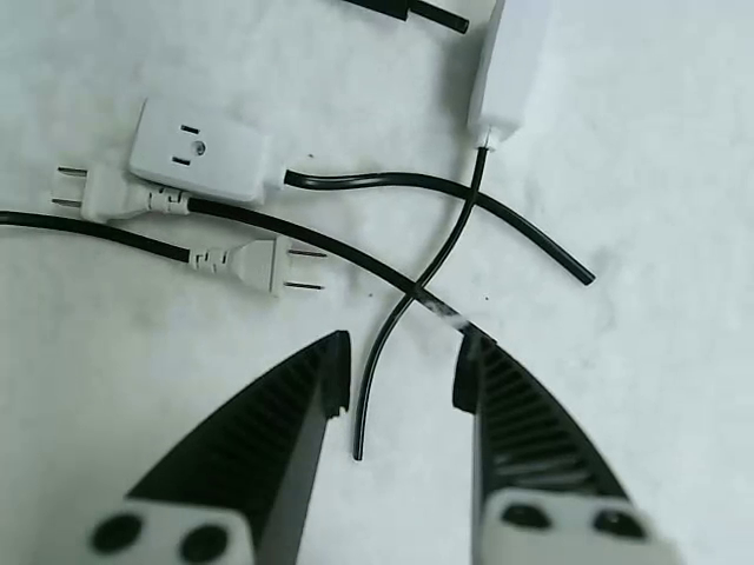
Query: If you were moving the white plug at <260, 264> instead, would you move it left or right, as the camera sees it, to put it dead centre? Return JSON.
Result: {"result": "right"}
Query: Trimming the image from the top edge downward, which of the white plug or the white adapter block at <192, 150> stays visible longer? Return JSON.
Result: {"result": "the white plug"}
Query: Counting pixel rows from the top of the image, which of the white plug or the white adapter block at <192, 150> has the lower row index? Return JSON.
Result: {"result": "the white adapter block"}
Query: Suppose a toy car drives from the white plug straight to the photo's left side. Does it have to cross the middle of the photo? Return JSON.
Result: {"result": "no"}
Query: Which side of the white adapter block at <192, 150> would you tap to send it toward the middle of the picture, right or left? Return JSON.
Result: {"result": "left"}
